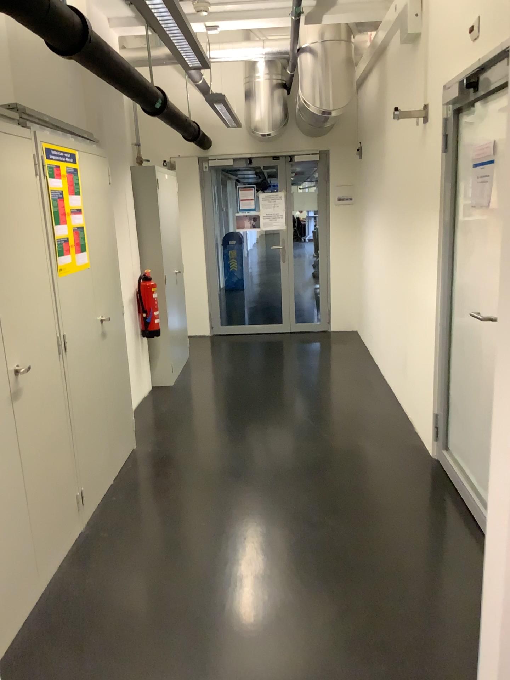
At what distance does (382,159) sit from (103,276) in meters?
2.57

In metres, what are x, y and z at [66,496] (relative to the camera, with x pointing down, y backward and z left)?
(0.76, -2.62, 0.87)

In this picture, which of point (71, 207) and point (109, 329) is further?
point (109, 329)

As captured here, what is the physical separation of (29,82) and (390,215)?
272cm

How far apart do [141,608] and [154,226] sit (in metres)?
3.33

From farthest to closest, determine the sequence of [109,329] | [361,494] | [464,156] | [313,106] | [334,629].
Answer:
1. [313,106]
2. [109,329]
3. [361,494]
4. [464,156]
5. [334,629]

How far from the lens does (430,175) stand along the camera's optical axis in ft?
10.5

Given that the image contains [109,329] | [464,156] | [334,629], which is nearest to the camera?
[334,629]

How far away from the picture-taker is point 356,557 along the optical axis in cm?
251

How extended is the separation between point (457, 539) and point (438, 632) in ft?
2.04

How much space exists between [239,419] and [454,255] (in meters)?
1.98

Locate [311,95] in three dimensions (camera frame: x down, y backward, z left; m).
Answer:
(-1.98, -4.73, -0.48)

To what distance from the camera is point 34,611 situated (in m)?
2.25

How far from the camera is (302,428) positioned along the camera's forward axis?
157 inches

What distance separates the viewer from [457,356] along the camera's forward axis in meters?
3.07

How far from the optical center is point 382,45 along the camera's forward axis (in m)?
3.88

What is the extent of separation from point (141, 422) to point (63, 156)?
6.87 feet

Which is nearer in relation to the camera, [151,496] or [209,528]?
[209,528]

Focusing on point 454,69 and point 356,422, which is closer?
point 454,69

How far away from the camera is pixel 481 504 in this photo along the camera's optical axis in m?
2.67

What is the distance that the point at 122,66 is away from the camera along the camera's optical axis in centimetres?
279

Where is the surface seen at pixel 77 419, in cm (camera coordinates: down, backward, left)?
(43, -279, 87)

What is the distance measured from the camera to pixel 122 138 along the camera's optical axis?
408 centimetres
